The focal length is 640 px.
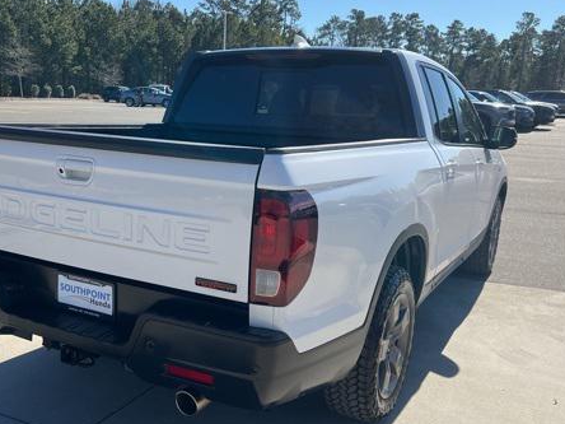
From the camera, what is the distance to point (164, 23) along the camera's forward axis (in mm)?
74740

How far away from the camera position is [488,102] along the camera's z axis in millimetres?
25952

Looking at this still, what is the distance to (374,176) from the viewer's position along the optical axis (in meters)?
2.94

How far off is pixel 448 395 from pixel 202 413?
4.75ft

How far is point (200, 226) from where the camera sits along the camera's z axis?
2.47 meters

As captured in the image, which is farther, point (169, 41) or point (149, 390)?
point (169, 41)

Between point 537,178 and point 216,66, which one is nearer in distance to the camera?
point 216,66

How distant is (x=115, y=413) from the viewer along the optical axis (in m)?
3.37

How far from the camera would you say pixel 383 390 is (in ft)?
11.2

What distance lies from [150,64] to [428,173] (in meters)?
74.4

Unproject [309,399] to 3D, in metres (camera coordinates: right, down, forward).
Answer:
(0.16, 1.07, 3.68)

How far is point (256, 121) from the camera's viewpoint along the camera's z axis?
4280 millimetres

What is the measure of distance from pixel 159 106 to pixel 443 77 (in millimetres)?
47848

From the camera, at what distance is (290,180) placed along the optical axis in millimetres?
2359

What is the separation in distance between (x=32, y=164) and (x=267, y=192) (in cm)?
120

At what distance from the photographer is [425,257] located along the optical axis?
12.2 feet

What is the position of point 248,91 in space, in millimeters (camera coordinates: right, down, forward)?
(-229, -813, 4323)

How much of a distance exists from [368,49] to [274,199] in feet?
6.78

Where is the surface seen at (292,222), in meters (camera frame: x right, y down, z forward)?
(0.03, 0.04, 2.36)

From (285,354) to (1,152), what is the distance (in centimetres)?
166

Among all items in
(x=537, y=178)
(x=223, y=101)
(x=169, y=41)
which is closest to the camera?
(x=223, y=101)

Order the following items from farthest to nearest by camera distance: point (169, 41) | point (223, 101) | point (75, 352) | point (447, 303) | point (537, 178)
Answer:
point (169, 41), point (537, 178), point (447, 303), point (223, 101), point (75, 352)

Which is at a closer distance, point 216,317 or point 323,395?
point 216,317
